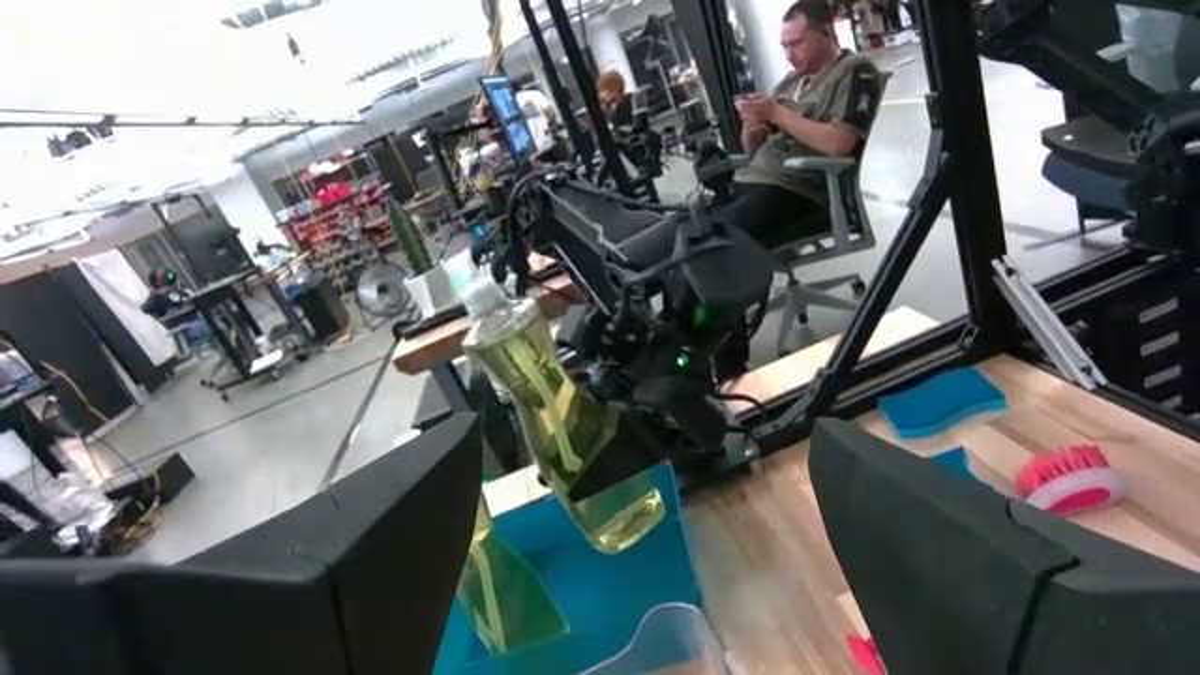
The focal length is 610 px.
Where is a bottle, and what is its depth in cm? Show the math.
Location: (569, 422)
Edge pixels: (521, 430), (586, 390)
Size in pixels = √((586 − 521)² + (430 − 390)²) = 76 px
Real size ≈ 5.7 cm
Distance from the camera = focal length × real size / size in pixels = 610 × 5.7 / 76 = 45.8 cm
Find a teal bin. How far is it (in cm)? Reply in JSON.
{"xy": [606, 589], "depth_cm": 59.6}
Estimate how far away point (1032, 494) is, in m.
0.49
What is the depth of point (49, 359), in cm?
420.2
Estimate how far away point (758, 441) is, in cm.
69.4
